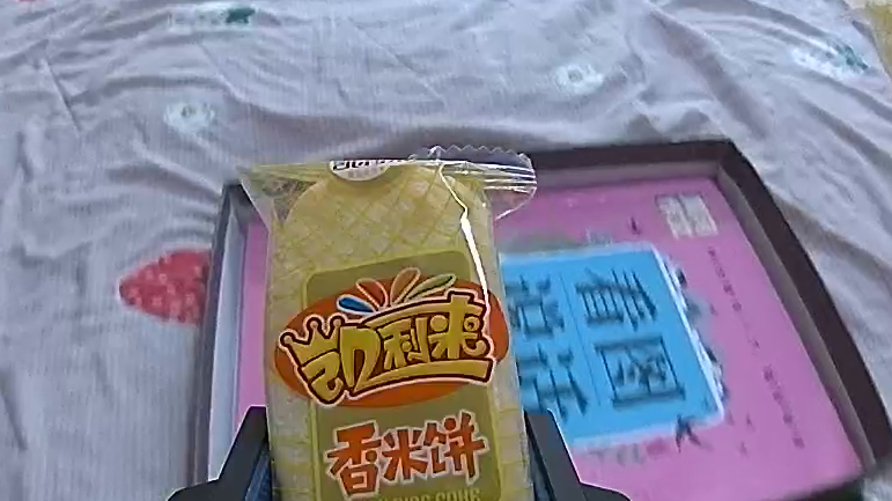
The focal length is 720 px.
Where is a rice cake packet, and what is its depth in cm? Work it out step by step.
Pixel: (395, 392)
Edge pixels: (271, 455), (527, 447)
Size in the image = √((527 − 271)² + (455 − 447)²) = 256 px
Real size ≈ 3.8 cm
Distance from the camera = focal length × real size ÷ size in the image = 720 × 3.8 ÷ 256 = 10.7 cm
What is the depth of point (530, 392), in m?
0.324
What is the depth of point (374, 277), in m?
0.114
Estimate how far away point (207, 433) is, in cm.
29.6
